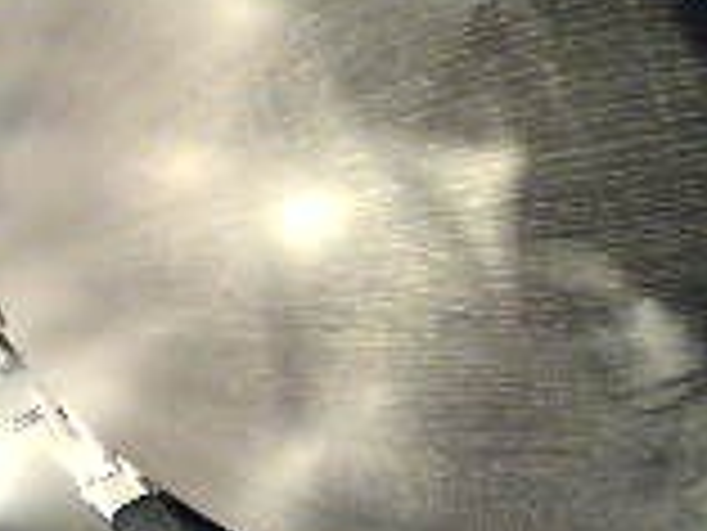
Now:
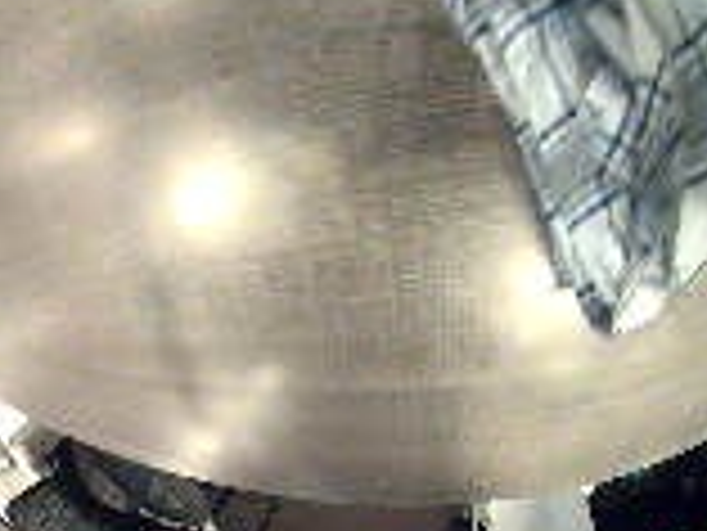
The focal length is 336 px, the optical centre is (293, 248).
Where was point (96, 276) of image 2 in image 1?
[215, 428]
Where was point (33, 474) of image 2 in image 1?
[139, 486]
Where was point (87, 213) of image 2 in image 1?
[203, 386]
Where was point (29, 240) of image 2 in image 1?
[149, 378]
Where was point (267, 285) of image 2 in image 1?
[373, 486]
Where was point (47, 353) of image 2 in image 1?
[168, 451]
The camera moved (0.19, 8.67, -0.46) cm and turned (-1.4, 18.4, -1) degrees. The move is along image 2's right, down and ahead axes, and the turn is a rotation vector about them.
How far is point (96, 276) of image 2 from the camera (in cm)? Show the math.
Match in image 1: (215, 428)
Lens distortion: too large to triangulate
Depth ~ 16.6 cm
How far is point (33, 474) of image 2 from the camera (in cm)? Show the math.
Match in image 1: (139, 486)
Lens distortion: too large to triangulate
Depth ~ 80.8 cm
